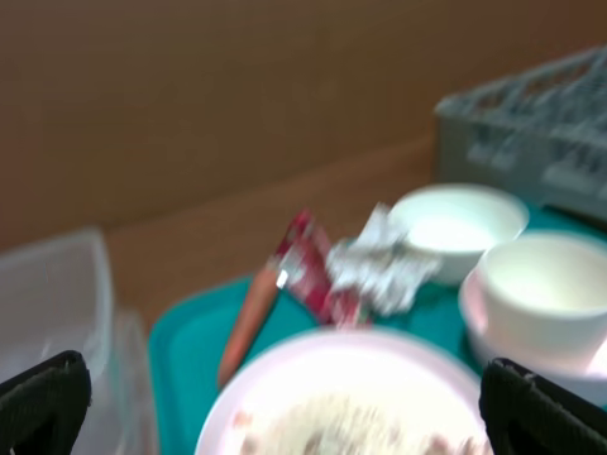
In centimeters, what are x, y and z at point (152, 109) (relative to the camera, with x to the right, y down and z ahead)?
(-20.5, -16.0, 54.7)

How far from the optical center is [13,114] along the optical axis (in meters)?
0.48

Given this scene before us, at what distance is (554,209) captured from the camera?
43.0 centimetres

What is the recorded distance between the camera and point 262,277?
39.1 centimetres

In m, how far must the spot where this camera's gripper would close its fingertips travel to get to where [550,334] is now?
0.22

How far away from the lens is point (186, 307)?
38.7 cm

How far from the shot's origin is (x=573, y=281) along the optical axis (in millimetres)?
315

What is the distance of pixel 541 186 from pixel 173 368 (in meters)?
0.40

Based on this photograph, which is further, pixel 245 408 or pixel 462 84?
pixel 462 84

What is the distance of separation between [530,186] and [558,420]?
0.43 meters

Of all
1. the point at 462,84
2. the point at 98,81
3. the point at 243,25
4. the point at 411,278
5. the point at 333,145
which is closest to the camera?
the point at 411,278

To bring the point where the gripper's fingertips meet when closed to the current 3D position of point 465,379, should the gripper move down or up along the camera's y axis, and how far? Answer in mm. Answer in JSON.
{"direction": "down", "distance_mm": 66}

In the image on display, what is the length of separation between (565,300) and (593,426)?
29.5 cm

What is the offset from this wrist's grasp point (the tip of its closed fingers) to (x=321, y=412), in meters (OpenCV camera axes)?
(0.017, 0.090, 0.180)

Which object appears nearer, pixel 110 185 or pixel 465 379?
pixel 465 379

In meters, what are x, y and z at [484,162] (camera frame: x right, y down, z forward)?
(0.212, -0.076, 0.488)

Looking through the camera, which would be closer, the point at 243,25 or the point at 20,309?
the point at 20,309

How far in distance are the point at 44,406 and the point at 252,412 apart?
0.756ft

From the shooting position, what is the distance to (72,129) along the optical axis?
1.697ft

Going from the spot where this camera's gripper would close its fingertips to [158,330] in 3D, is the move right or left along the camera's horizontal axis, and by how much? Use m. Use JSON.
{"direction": "left", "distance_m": 0.125}

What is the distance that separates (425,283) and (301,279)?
116 millimetres

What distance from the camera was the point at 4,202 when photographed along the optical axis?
1.702 ft

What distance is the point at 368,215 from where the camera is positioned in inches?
20.42

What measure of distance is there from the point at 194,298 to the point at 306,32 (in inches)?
16.36

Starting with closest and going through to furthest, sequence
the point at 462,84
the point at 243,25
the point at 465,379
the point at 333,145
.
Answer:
the point at 465,379 → the point at 243,25 → the point at 333,145 → the point at 462,84

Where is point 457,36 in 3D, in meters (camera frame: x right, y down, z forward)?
(0.256, -0.320, 0.694)

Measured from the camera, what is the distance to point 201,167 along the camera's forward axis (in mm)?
606
